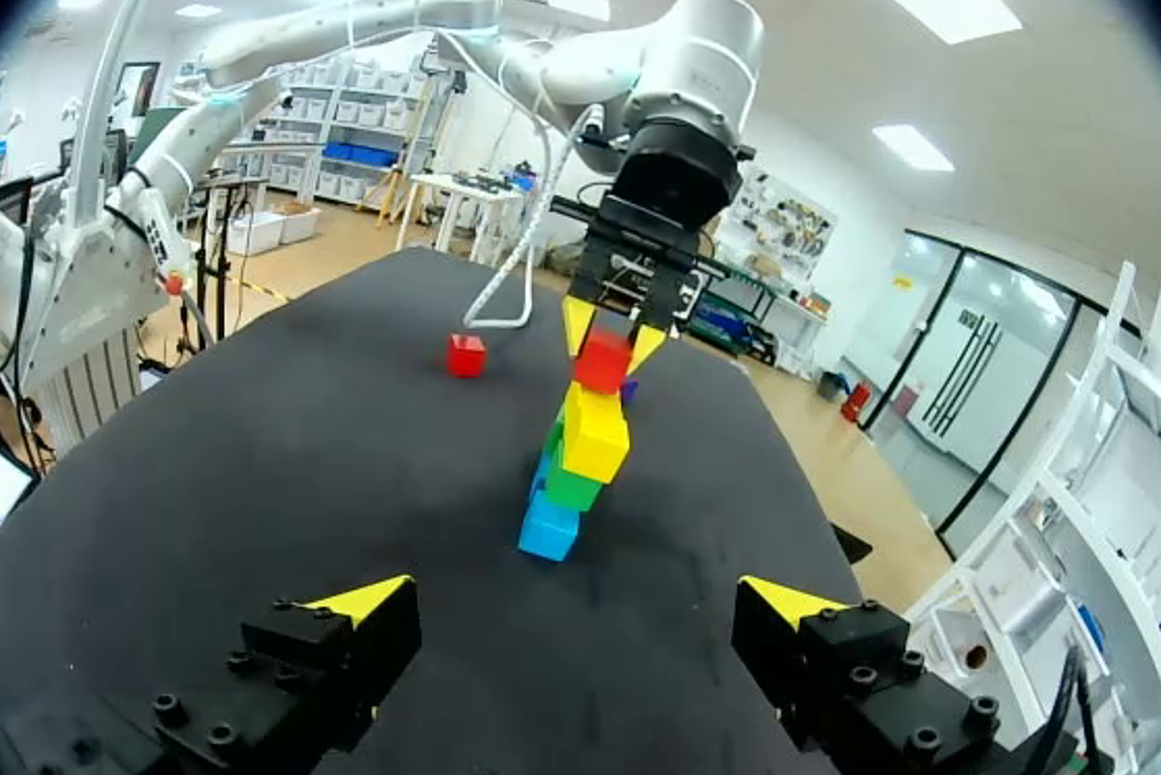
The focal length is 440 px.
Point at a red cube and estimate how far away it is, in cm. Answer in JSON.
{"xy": [605, 356], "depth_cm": 27.9}
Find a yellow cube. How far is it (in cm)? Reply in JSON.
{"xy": [595, 449], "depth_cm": 25.0}
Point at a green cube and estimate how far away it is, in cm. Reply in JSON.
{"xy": [572, 491], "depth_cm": 26.8}
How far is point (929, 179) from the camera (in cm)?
280.5
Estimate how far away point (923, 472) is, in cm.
312.6
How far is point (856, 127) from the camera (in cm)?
280.1
